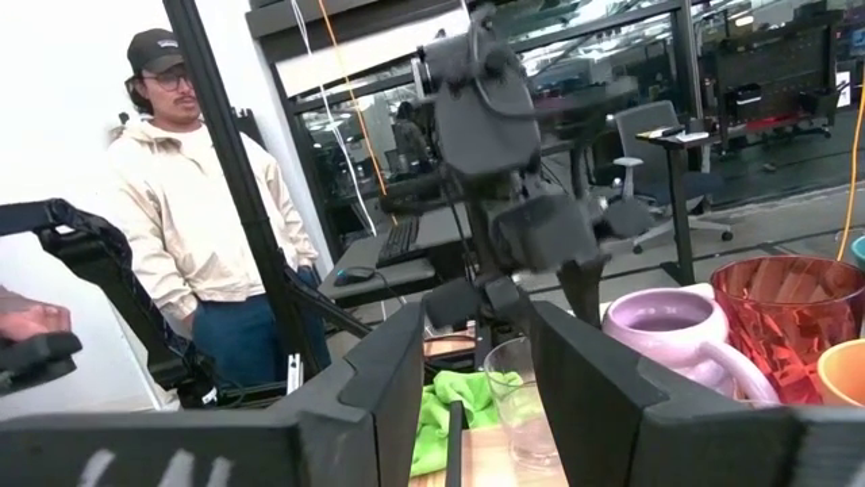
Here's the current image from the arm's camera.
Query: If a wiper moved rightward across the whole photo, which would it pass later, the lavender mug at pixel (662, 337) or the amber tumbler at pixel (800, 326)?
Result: The amber tumbler
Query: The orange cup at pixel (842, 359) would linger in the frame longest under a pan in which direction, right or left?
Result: Right
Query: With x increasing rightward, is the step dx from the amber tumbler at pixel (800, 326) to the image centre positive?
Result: No
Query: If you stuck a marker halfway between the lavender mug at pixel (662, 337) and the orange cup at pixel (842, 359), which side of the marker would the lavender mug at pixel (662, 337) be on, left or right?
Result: Left
